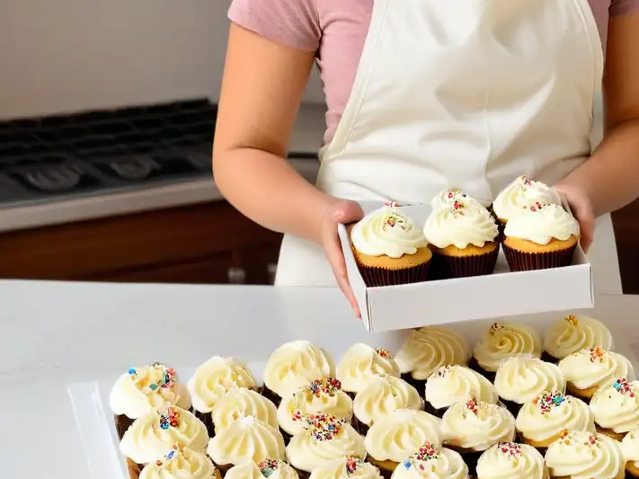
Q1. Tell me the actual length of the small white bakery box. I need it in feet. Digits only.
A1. 0.7

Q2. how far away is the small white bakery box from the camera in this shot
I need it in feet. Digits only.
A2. 5.0

